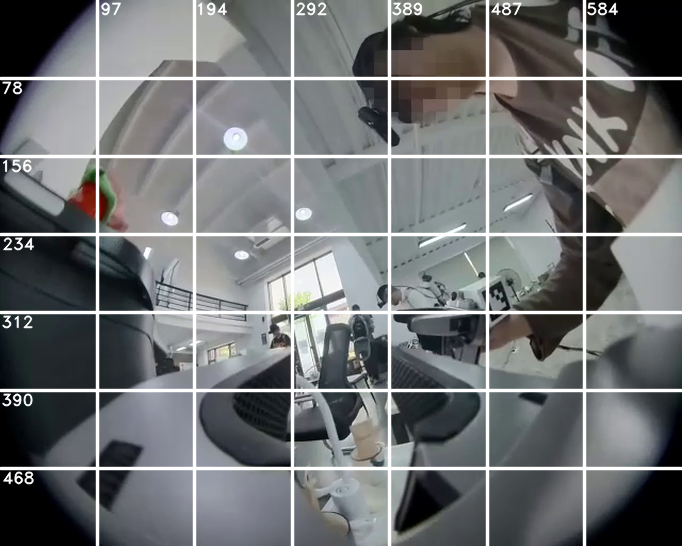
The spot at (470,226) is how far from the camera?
3.85 metres
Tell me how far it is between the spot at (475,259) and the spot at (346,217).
4.77 metres
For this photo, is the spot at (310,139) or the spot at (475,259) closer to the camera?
the spot at (310,139)
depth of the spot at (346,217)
2.09 metres
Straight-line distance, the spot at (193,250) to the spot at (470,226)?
9.73 metres
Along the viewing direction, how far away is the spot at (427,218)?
3.00 metres
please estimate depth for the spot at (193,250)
5.04 metres
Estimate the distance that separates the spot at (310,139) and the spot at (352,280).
4.47 metres
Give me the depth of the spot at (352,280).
5.41 metres
